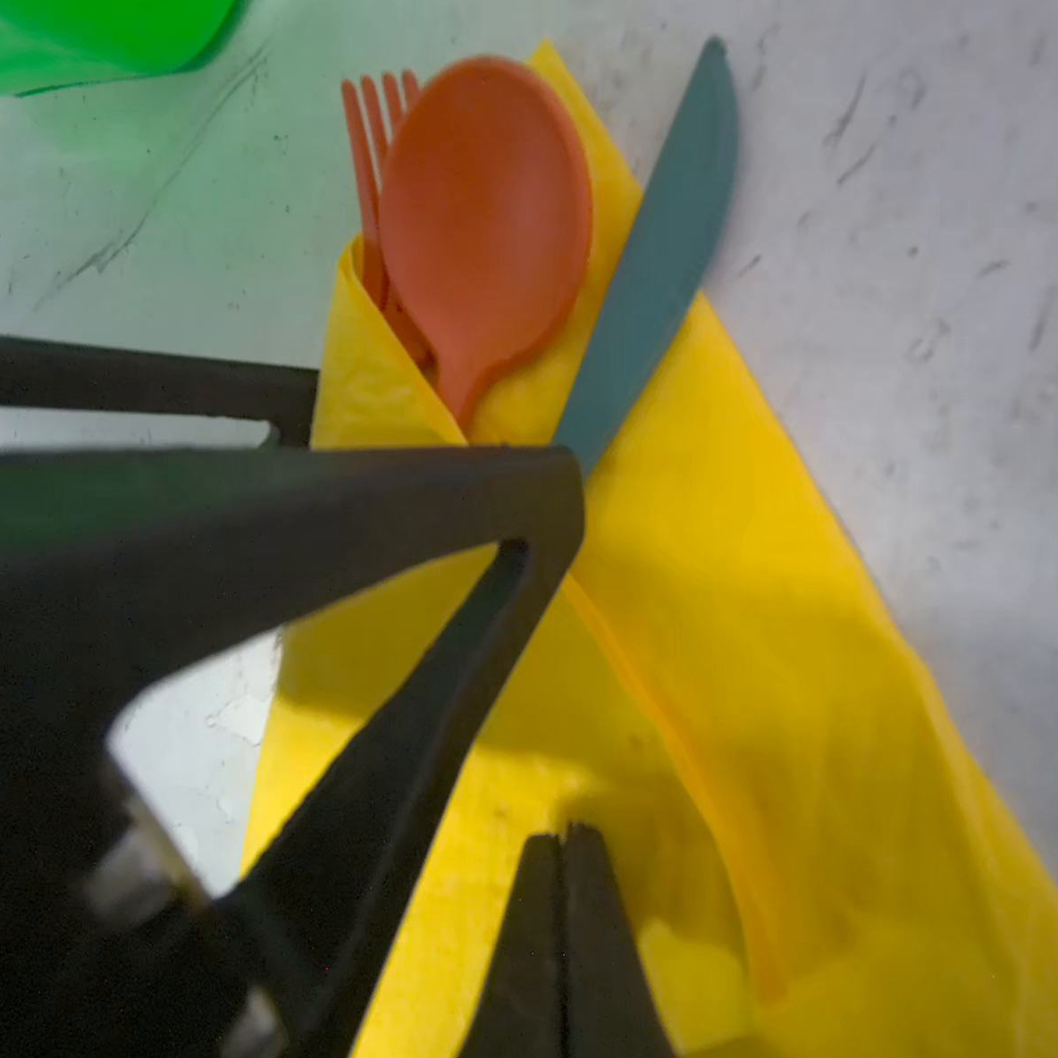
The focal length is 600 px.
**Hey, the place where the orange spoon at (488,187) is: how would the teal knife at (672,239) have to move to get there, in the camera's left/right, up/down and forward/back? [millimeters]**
Left 29 mm, up 10 mm, forward 5 mm.

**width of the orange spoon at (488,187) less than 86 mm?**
Yes.

